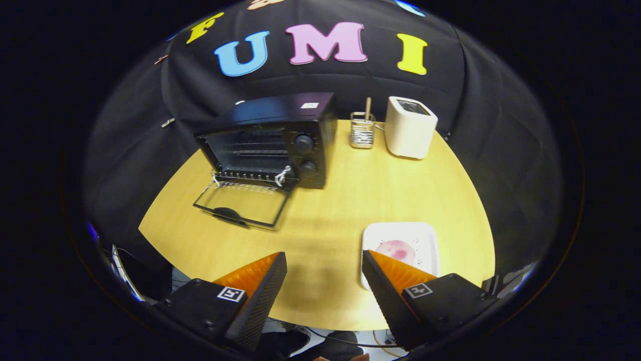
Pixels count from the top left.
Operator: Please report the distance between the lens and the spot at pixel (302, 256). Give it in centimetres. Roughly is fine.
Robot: 29 centimetres.
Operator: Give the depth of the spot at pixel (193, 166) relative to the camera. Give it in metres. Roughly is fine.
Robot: 0.58 metres.
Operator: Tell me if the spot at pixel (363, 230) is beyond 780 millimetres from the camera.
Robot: No.
